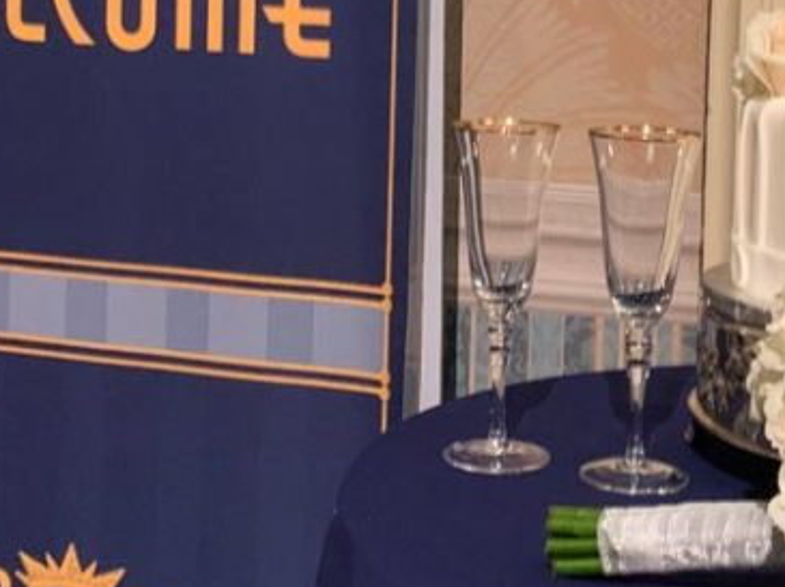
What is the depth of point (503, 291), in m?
1.17
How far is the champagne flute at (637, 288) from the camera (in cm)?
113.5
